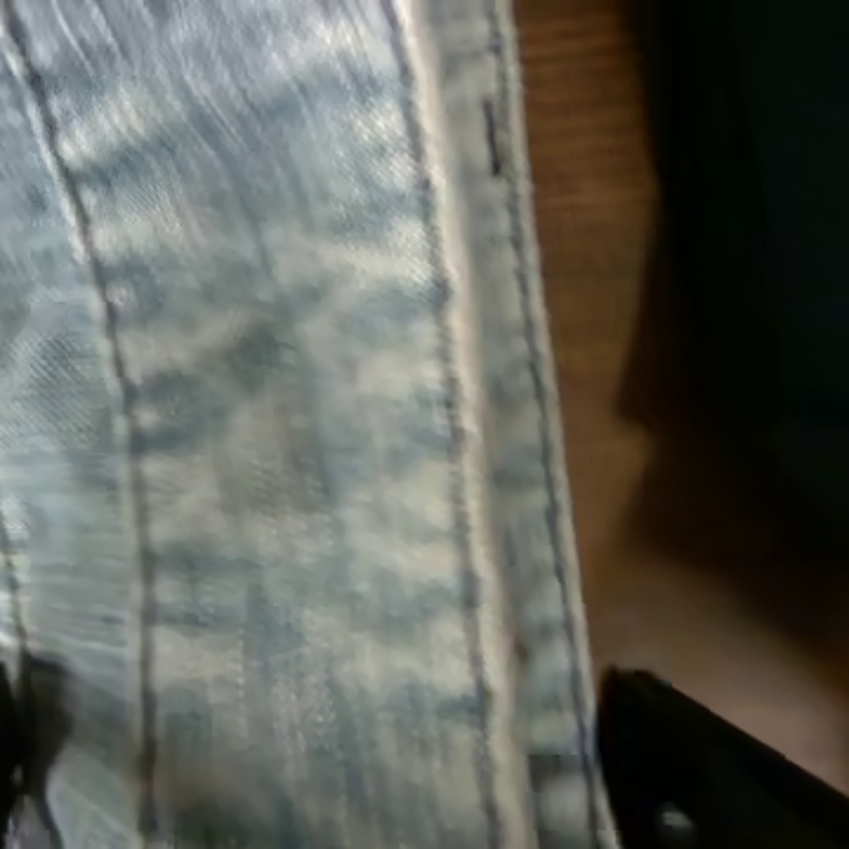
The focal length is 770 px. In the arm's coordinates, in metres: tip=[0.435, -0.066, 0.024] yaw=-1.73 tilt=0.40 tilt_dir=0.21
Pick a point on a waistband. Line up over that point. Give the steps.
Waistband: pixel (288, 402)
Where the gripper would land: (323, 703)
Gap right in the image ≈ -0.004 m
Gap up in the image ≈ 0.038 m
Image right, in the arm's axes = (cos(yaw), sin(yaw)) = (cos(-1.73), sin(-1.73)) = (-0.159, -0.987)
Image up, in the arm's axes = (-sin(yaw), cos(yaw)) = (0.987, -0.159)
Move = gap right · image right + gap up · image up = -0.004 · (-0.159, -0.987) + 0.038 · (0.987, -0.159) = (0.038, -0.002) m
New position = tip + move = (0.435, -0.066) + (0.038, -0.002) = (0.473, -0.068) m
Length of the move = √(0.038² + (-0.002)²) = 0.038 m
Lined up already (within 0.02 m)? 0.038 ≥ 0.02, so no
